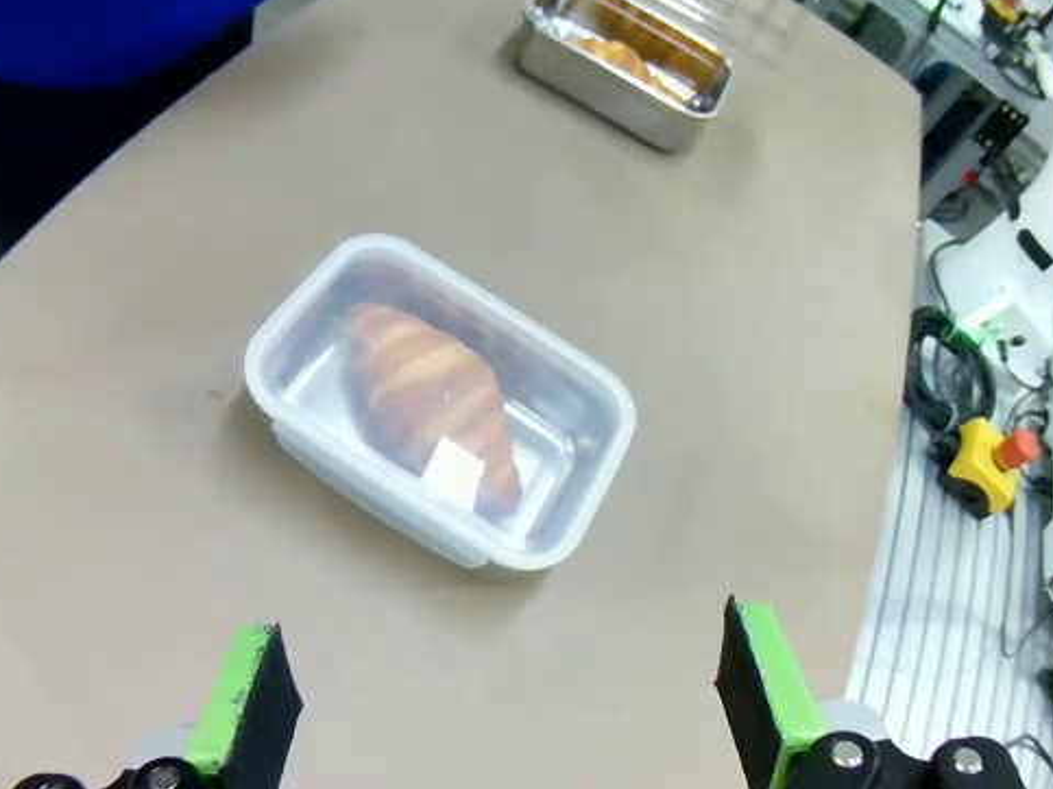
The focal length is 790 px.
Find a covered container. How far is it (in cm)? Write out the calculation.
Position in the image: (441, 397)
Edge pixels: (279, 307), (596, 508)
Apparent size = sqrt((596 - 279)**2 + (508 - 307)**2) = 375 px
Real size ~ 19.5 cm
Distance = focal length * real size / apparent size = 790 * 19.5 / 375 = 41.1 cm
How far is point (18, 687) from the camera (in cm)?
32.0
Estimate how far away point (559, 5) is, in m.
0.679
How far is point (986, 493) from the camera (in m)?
0.715
